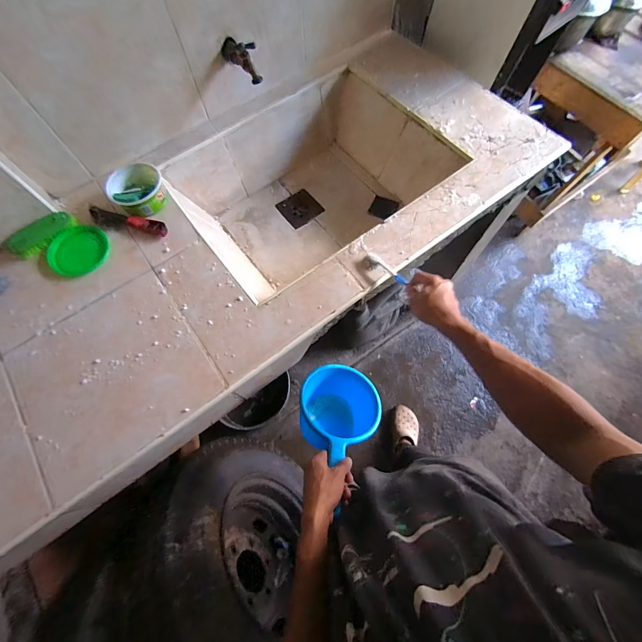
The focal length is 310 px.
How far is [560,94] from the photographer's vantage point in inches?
50.14

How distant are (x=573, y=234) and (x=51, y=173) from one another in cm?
236.6

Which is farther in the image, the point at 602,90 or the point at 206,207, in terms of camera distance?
the point at 602,90

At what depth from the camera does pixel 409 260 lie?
24.48 inches

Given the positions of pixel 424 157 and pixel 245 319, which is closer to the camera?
pixel 245 319

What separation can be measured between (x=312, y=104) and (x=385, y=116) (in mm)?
234

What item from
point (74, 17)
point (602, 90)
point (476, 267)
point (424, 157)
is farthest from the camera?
point (476, 267)

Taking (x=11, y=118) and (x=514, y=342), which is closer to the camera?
(x=11, y=118)

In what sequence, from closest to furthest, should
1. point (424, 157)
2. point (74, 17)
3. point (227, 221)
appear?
point (74, 17) → point (424, 157) → point (227, 221)

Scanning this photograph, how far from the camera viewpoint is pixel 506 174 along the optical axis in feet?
2.301

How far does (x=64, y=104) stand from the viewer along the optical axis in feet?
2.000

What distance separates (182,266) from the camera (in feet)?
2.106

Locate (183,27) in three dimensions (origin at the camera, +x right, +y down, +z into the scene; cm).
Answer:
(-27.9, -59.4, 63.5)

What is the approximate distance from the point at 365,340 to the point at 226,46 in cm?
104.5

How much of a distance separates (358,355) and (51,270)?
1042 mm

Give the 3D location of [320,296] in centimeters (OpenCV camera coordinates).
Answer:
(0.0, -4.7, 59.1)

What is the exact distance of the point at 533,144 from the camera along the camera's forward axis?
2.393 feet

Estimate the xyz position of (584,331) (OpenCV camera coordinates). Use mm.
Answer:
(1324, 54, 1574)

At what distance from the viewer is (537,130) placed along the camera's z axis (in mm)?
749

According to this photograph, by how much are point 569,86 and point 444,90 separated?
825 mm

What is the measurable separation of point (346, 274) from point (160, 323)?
14.34 inches

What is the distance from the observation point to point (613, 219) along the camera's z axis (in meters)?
1.935

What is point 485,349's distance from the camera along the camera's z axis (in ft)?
1.382
